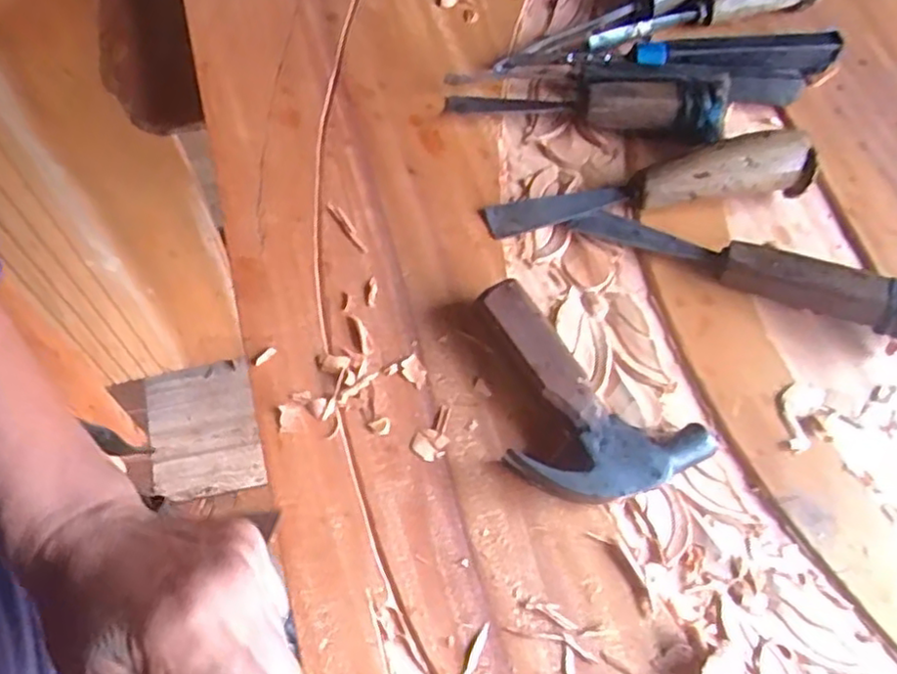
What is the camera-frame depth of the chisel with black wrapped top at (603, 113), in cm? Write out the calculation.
Edge pixels: (446, 99), (726, 113)
True size parallel to the image plane: about 19.3 cm
Size in pixels = sqrt((726 - 446)^2 + (113 - 99)^2) = 280 px
Focal length: about 670 px
Distance from the camera = focal length * true size / size in pixels = 670 * 19.3 / 280 = 46.2 cm
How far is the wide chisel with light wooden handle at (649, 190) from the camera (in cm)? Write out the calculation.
Edge pixels: (483, 209), (817, 160)
True size parallel to the image plane: about 22.1 cm
Size in pixels = sqrt((817 - 483)^2 + (209 - 160)^2) = 338 px
Distance from the camera = focal length * true size / size in pixels = 670 * 22.1 / 338 = 43.8 cm
